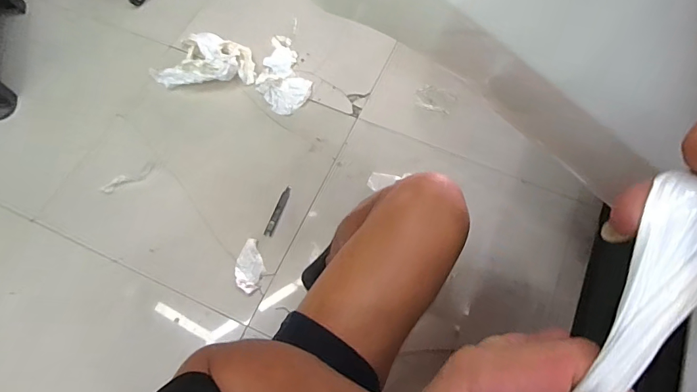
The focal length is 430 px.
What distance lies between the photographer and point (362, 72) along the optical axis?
1.24m

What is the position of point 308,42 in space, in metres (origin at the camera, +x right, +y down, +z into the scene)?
(-0.119, -0.458, 1.272)

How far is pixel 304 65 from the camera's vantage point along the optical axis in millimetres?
1245

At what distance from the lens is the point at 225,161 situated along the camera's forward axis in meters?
1.13

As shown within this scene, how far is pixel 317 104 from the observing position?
1191 millimetres

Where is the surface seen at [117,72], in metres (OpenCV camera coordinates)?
(-0.672, -0.359, 1.239)

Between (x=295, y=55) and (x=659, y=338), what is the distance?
1232mm

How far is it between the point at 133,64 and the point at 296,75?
1.559ft

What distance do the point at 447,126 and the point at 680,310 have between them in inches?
40.34

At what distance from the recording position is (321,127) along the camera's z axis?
1171 mm

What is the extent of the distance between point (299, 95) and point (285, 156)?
0.614 feet

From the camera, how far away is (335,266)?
1.725 ft

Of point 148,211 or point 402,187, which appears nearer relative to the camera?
point 402,187

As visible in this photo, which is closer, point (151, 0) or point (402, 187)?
point (402, 187)

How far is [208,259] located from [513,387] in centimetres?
95.4

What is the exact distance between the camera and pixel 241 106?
119.4 cm

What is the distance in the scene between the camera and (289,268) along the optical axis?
100.6 centimetres

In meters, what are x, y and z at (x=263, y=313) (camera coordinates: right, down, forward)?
(-0.192, 0.264, 0.959)

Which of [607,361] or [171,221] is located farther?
[171,221]

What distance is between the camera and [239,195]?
1.08 m

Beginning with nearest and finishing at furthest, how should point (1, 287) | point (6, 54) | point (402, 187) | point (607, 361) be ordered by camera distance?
point (607, 361) < point (402, 187) < point (1, 287) < point (6, 54)

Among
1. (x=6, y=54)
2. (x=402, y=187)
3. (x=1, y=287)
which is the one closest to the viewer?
(x=402, y=187)

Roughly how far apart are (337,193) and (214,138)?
38.4 cm
